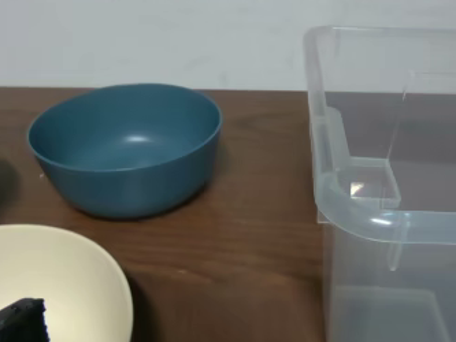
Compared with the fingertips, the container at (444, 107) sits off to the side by 7.0 inches to the right.
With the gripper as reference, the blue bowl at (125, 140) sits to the left.
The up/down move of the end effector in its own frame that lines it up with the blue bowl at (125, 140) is 4.4 inches down.
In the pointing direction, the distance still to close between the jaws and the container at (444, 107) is 12.5 inches.
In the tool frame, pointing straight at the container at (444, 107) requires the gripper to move down.
